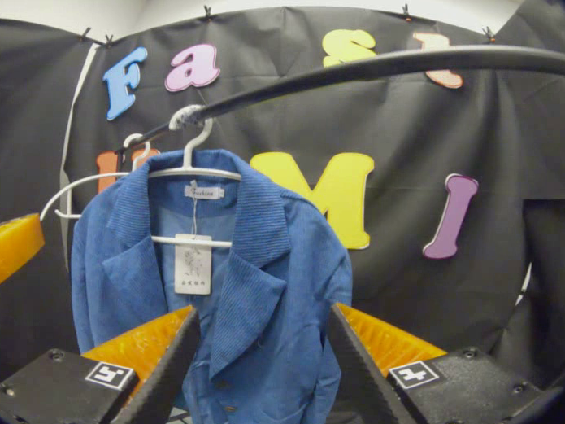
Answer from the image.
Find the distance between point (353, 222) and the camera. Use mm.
743 mm.

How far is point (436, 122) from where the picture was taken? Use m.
0.716 m.

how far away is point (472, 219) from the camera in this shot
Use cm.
70.6 cm.

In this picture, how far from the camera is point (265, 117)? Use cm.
78.5 cm.

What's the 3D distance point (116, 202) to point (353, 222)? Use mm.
621 mm.

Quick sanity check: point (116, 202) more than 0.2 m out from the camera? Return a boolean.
True

